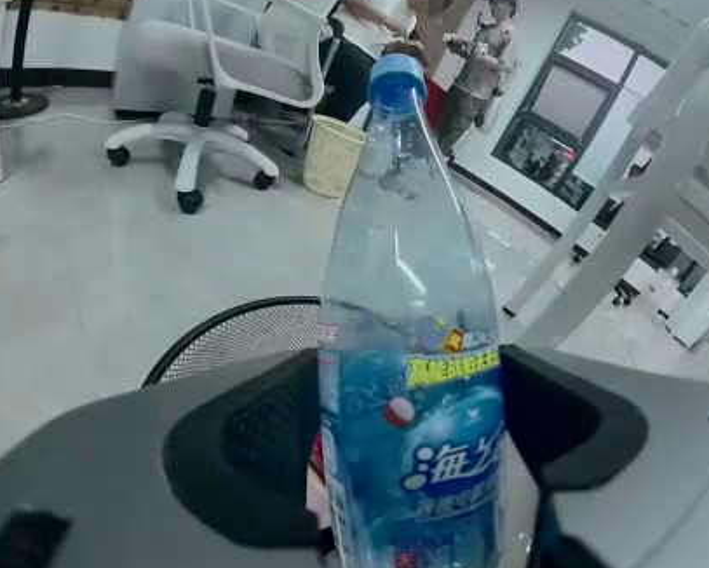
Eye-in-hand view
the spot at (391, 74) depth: 0.090 m
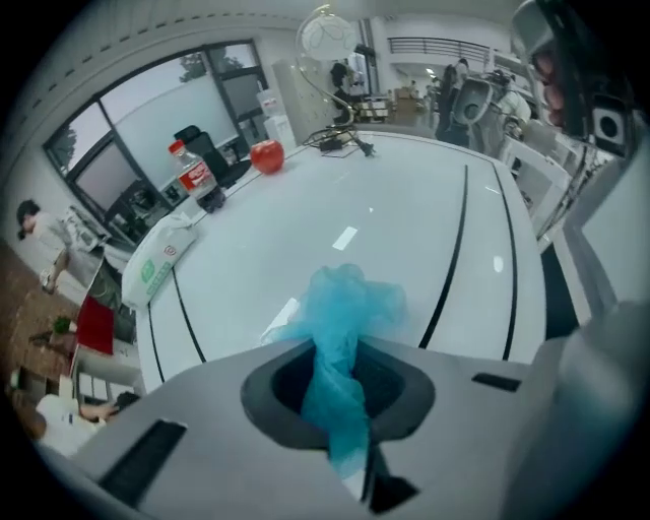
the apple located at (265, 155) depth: 0.281 m
